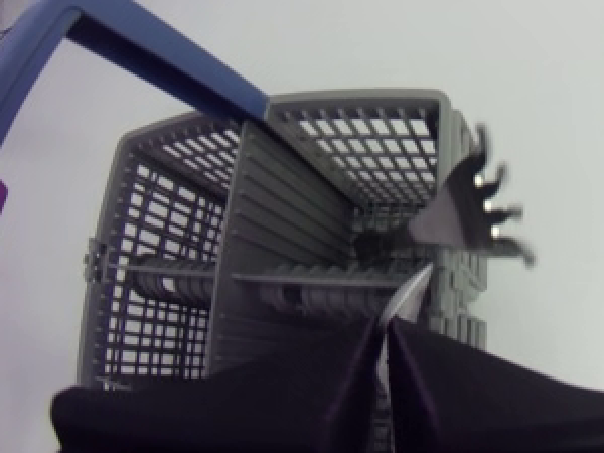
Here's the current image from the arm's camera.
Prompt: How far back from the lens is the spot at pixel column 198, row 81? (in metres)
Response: 0.130

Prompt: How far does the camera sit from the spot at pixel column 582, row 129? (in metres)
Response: 0.214

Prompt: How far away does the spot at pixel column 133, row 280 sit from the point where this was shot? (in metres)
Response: 0.203

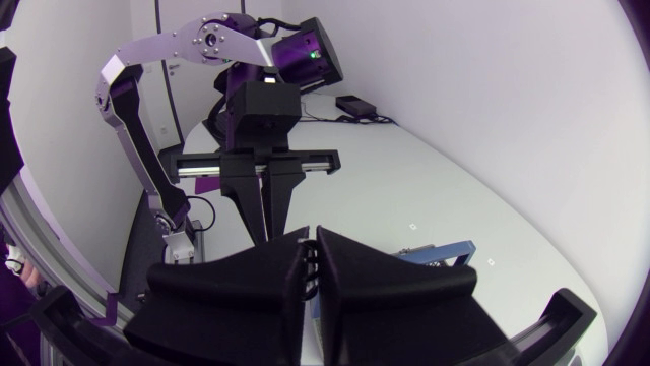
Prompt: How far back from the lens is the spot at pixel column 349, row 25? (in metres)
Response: 1.175

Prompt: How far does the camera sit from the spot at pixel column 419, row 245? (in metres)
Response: 0.486

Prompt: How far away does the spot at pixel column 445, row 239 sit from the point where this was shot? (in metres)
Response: 0.491

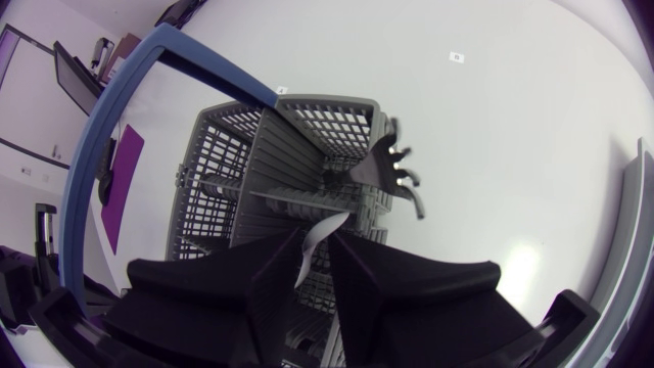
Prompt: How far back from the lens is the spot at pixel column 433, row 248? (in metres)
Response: 0.186

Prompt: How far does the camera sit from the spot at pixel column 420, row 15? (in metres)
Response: 0.248

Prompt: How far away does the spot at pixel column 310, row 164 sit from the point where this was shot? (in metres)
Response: 0.204

